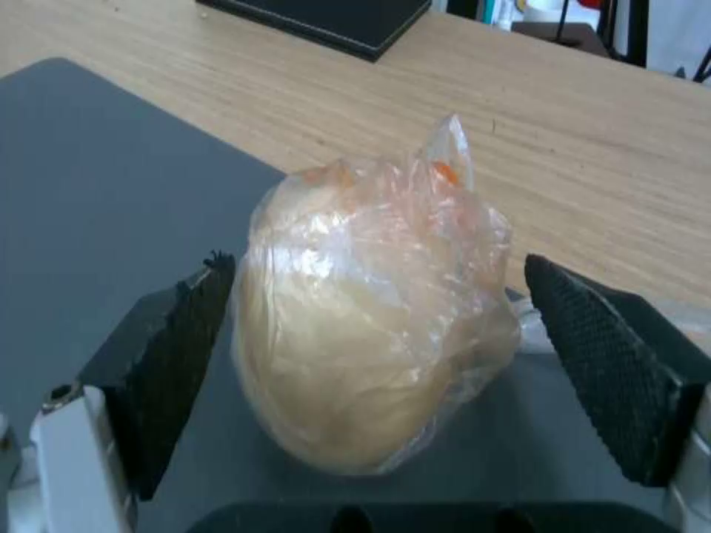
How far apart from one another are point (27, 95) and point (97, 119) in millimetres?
59

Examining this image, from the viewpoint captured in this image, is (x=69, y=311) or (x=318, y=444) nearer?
(x=318, y=444)

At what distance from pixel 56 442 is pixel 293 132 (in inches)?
7.16

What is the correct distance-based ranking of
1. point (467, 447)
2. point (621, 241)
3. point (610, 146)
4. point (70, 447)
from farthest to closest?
point (610, 146), point (621, 241), point (467, 447), point (70, 447)

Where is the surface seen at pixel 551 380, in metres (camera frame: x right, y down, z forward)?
(0.073, 0.033, 0.134)

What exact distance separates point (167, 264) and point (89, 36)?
0.770ft

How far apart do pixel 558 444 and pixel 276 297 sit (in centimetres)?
10.1

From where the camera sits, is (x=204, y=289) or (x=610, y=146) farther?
(x=610, y=146)

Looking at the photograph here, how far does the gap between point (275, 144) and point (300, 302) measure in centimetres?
13.6

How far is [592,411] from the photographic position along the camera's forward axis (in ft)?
0.310

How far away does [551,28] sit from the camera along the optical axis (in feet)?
2.077

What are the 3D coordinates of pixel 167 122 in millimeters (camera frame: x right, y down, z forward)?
(-118, -66, 224)

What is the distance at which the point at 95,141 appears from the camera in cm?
21.2

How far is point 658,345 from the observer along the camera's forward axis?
0.254ft

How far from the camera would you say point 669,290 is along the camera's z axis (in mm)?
161

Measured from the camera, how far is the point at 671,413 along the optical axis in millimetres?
71

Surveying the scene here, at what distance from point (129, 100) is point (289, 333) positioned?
21.4 cm

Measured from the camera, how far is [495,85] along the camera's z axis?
26.4cm

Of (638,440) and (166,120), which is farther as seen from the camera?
(166,120)

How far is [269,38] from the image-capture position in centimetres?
30.0

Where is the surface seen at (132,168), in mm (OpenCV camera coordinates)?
(-124, -40, 199)

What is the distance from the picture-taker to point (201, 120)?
22.8cm

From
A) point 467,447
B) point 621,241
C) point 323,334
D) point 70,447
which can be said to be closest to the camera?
point 70,447
